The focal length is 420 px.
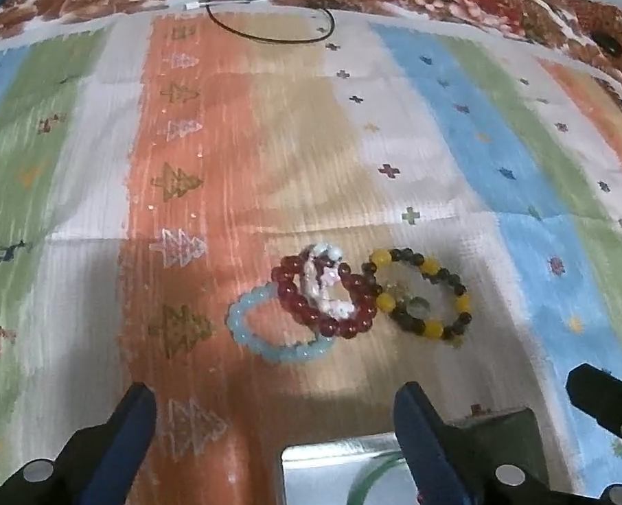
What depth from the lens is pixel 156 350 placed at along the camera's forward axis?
0.245 meters

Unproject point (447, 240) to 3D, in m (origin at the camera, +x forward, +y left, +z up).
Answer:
(0.340, -0.114, 0.011)

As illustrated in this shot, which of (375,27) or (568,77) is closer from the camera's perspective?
(375,27)

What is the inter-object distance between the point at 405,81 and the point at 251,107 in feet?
0.669

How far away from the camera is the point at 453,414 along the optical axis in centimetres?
25.6

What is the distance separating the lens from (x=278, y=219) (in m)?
0.327

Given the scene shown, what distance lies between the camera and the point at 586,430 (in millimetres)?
254

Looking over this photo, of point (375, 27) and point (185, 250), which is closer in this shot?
point (185, 250)

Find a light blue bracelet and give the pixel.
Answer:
(260, 344)

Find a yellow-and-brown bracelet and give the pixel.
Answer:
(425, 299)

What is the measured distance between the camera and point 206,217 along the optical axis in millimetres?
316

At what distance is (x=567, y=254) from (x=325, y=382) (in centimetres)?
27.6

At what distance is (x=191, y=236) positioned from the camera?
303 mm

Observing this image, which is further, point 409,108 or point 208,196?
point 409,108

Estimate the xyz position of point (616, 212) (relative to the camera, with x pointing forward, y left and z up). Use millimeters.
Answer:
(428, -386, 58)

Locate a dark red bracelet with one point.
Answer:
(322, 316)

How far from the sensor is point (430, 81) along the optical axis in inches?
19.70

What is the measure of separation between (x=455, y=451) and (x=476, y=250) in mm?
282

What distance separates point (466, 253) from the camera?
0.334 metres

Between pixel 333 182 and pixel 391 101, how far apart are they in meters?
0.160
